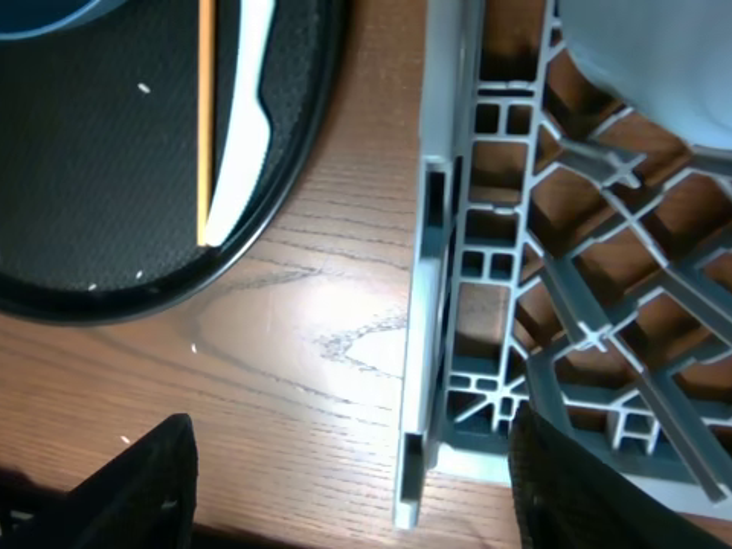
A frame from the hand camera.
[INFO] the pale-blue bowl @ (696, 61) camera range (mm): 133
[INFO] camera-to-spot at (205, 81) distance (mm): 245
[INFO] est. distance the pale-blue bowl @ (696, 61) to the spot at (351, 208) (mm): 159
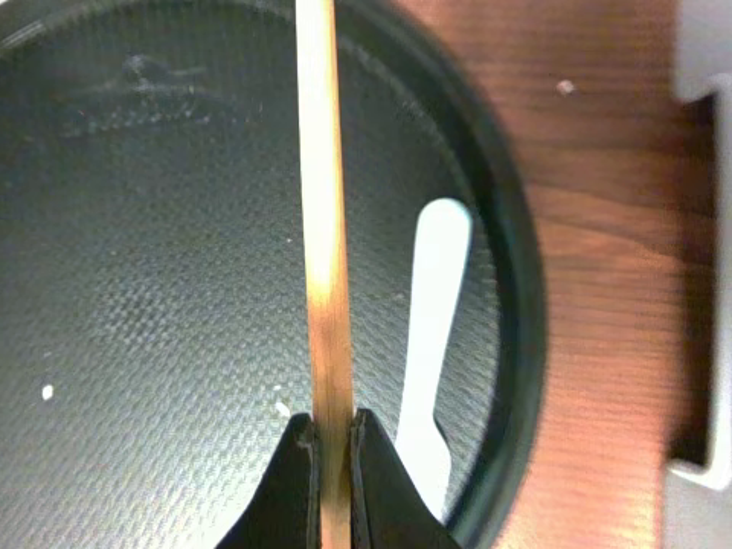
[INFO] the thin wooden chopstick @ (317, 199) camera range (mm): 91
[INFO] camera-to-white spoon @ (426, 336) distance (mm): 216
[INFO] est. distance the thin wooden chopstick @ (317, 199) to the white spoon @ (426, 336) (mm): 136
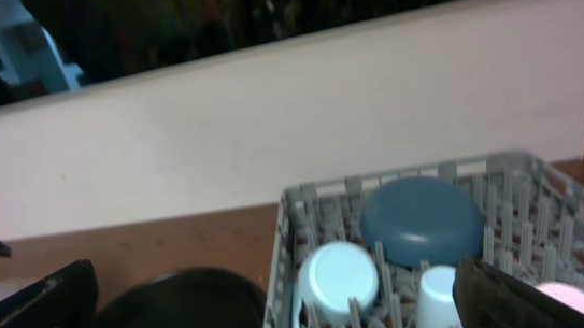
[INFO] the spot at (147, 89) camera range (mm): 788
[INFO] camera-to-spot at (209, 105) distance (mm): 795
[INFO] est. distance the spot at (209, 105) to the round black tray @ (194, 301) (mm): 419
